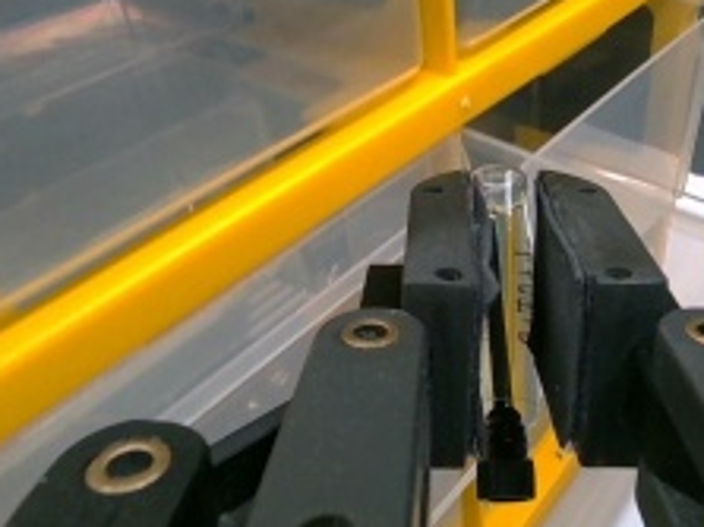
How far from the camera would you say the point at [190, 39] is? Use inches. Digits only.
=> 4.3
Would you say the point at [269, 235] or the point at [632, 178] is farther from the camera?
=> point at [632, 178]
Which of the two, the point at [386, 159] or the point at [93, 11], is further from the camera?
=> point at [386, 159]
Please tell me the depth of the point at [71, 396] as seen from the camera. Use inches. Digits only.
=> 4.2
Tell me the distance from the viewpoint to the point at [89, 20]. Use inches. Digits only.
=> 3.8
